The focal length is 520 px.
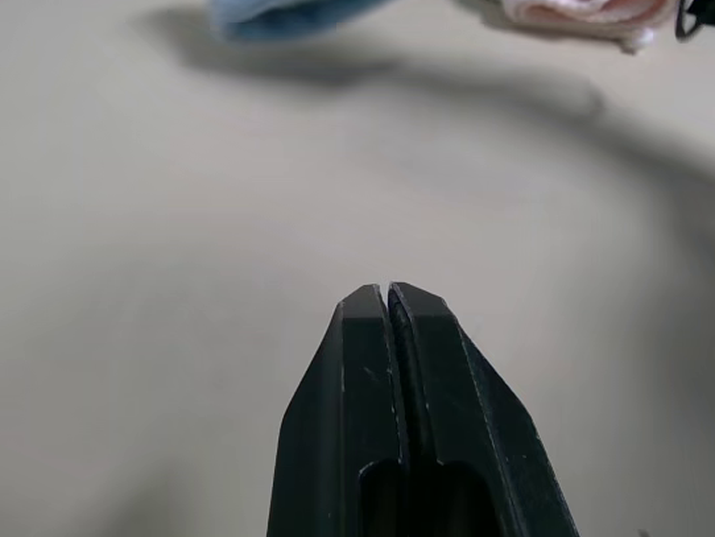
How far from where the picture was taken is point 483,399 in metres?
0.067

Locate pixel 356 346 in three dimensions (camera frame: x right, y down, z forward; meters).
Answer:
(0.000, 0.011, 0.073)

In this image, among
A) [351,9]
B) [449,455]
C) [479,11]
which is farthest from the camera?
[479,11]

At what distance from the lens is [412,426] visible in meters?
0.064

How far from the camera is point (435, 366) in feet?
0.227

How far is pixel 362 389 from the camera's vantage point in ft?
0.216

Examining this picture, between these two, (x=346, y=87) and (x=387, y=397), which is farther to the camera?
(x=346, y=87)

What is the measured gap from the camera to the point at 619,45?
438mm

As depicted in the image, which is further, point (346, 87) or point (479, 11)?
point (479, 11)

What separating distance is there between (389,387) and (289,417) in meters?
0.013

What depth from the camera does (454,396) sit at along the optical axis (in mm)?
65

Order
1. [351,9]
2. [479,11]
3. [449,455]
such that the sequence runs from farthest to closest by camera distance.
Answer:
[479,11] → [351,9] → [449,455]

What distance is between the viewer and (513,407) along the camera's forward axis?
6.7 centimetres

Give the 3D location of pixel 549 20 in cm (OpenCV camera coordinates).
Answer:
(16.6, -21.6, 44.8)

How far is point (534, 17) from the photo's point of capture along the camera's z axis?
45.0 centimetres

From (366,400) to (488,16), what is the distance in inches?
19.15

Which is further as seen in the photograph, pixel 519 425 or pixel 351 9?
pixel 351 9

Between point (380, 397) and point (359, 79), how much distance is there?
30.1 cm

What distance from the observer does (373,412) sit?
6.3 centimetres

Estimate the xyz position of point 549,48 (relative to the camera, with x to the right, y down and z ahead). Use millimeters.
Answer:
(155, -179, 420)

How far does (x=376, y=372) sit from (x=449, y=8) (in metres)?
0.490
